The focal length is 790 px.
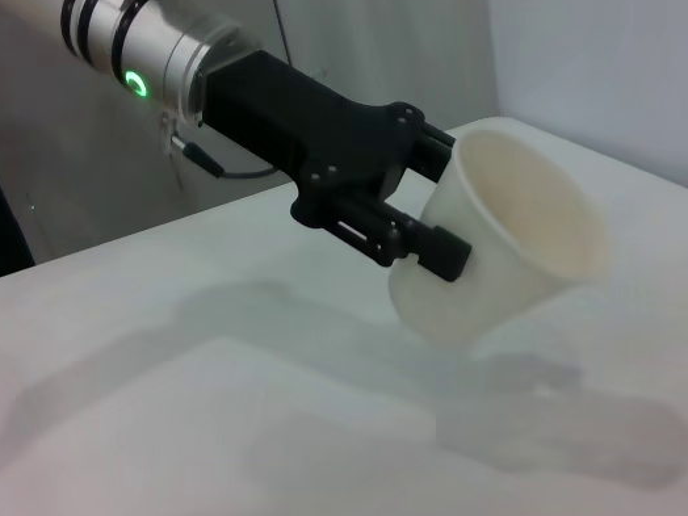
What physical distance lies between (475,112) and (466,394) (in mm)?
739

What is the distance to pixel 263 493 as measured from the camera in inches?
16.70

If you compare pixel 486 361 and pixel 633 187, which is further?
pixel 633 187

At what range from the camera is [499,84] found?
851 mm

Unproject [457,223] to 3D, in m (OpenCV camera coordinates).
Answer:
(0.050, -0.015, 0.352)

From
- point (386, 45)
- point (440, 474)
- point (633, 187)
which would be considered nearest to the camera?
point (440, 474)

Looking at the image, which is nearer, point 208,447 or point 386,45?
point 208,447

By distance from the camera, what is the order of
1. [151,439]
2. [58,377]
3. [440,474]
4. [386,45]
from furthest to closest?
[386,45] → [58,377] → [151,439] → [440,474]

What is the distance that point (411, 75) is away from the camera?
1.247 m

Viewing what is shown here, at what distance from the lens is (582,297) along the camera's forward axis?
20.81 inches

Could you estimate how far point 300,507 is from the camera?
0.410 metres

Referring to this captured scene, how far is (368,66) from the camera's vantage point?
4.420ft

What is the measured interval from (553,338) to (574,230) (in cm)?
12.5

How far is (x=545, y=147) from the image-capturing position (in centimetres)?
75.7

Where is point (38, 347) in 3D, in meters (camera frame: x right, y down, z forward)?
(-0.227, 0.066, 0.601)

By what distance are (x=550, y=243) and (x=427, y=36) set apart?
84.0 cm

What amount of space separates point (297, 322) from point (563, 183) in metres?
0.237

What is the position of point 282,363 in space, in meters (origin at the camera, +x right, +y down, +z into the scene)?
(-0.040, 0.069, 0.525)

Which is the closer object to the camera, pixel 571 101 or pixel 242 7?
pixel 571 101

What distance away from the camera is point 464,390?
46.7 centimetres

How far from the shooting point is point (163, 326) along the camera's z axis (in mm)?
595

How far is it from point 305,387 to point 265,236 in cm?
22.6

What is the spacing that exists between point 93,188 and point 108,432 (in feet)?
3.456
